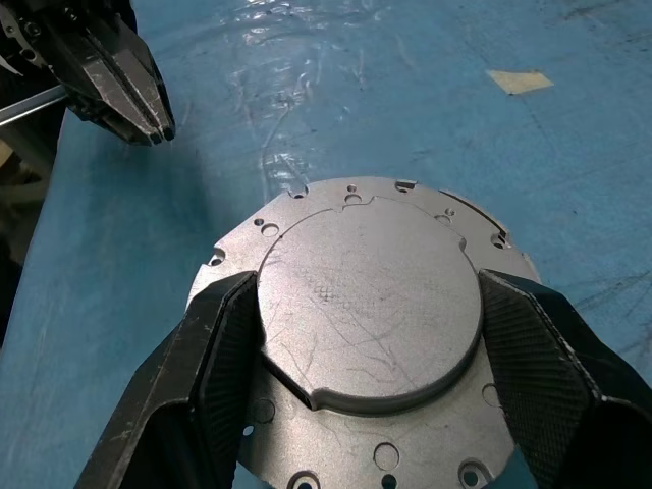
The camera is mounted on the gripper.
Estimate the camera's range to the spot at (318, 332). Approx. 89 mm.
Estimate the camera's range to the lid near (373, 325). Approx. 90 mm.
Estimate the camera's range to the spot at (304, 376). Approx. 82 mm.
